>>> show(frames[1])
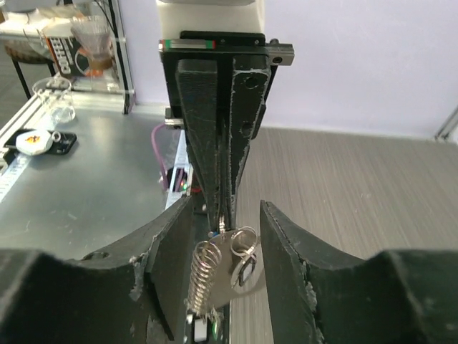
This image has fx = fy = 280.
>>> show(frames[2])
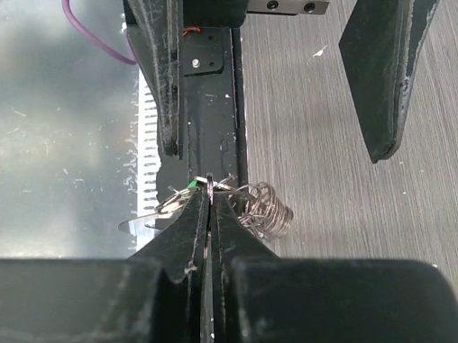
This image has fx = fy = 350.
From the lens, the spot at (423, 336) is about 0.031 metres away.
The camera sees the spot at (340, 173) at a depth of 0.409 metres.
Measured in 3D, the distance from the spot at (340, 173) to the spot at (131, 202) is 0.252 metres.
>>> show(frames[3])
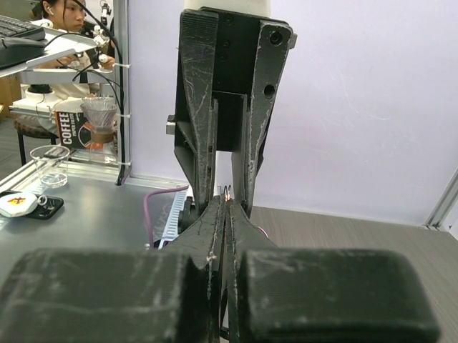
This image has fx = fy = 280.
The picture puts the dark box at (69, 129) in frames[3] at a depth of 0.938 metres.
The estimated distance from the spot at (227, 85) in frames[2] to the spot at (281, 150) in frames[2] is 0.111 metres.
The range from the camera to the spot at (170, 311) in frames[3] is 0.033 metres.
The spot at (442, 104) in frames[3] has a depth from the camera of 0.744 metres.
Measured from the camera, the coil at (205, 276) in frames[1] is 0.212 metres away.
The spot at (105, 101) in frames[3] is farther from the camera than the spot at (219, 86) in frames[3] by 0.667 metres.
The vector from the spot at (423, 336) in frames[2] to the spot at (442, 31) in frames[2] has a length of 0.499 metres.
